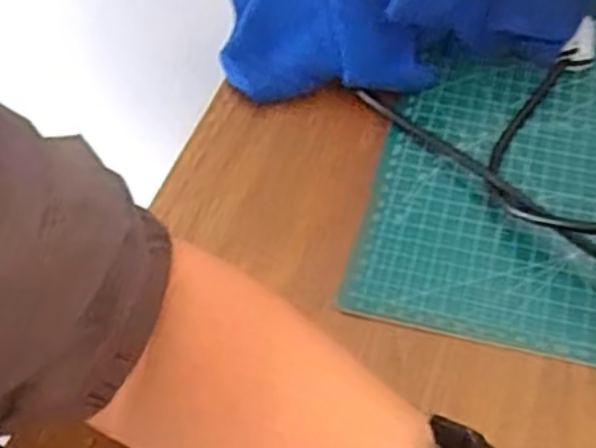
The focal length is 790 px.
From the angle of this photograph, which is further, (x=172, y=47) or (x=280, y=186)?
(x=172, y=47)

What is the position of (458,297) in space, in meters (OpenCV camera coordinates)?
(0.082, 0.037, 0.392)

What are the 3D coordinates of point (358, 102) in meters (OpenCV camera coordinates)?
(0.037, -0.073, 0.471)

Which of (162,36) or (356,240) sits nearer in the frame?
(356,240)

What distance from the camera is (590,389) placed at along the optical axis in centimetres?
35.6

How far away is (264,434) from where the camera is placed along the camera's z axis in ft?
0.870

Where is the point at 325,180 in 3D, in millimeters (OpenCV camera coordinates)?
(16, -25, 445)

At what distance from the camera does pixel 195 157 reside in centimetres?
47.8

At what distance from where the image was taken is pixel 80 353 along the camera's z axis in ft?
0.921

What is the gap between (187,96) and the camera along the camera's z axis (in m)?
0.724

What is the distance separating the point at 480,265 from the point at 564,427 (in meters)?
0.091

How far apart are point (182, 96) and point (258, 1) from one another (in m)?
0.230

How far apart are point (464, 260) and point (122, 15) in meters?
0.434

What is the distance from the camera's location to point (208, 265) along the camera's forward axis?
1.021 ft

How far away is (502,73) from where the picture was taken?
47.2cm

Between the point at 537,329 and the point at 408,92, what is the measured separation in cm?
16.9

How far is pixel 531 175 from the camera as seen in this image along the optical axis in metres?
0.434

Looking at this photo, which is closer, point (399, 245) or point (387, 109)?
point (399, 245)

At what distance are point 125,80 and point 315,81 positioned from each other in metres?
0.314

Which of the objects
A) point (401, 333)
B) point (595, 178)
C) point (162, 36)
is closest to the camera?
point (401, 333)

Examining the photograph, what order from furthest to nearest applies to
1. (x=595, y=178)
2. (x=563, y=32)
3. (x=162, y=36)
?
(x=162, y=36) → (x=563, y=32) → (x=595, y=178)

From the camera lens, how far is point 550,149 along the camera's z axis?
444mm

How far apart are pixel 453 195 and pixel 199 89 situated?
352 millimetres
